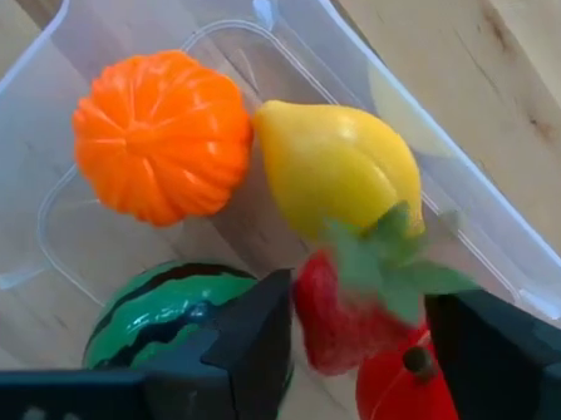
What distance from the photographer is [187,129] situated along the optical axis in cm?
11.8

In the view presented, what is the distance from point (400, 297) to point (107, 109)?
0.094m

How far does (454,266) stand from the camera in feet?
0.513

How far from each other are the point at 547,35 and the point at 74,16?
0.169 meters

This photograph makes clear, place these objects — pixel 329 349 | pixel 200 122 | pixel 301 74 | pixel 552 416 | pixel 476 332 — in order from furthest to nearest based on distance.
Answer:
pixel 301 74 → pixel 200 122 → pixel 329 349 → pixel 476 332 → pixel 552 416

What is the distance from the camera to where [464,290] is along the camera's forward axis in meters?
0.085

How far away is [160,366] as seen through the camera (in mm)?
60

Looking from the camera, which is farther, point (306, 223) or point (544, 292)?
point (544, 292)

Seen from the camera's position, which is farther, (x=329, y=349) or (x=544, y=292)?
(x=544, y=292)

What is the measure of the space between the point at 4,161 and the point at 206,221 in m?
0.074

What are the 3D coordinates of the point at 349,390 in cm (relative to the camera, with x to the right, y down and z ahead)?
(2.9, 7.6, 16.7)

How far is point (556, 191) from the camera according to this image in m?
0.150

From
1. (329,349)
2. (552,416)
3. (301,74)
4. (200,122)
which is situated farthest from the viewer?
(301,74)

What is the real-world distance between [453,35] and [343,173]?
0.277 feet

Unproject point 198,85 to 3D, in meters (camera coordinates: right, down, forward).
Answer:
(-0.023, -0.035, 0.120)

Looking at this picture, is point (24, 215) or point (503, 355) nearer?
point (503, 355)

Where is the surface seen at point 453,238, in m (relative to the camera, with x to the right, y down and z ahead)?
(0.069, 0.011, 0.155)

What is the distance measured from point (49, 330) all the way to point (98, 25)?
0.115m

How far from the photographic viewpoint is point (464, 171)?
0.150 meters

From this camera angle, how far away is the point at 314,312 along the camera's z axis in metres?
0.095

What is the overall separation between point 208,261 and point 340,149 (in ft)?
0.259

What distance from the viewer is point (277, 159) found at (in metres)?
0.111

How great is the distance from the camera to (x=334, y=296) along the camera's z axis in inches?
3.56
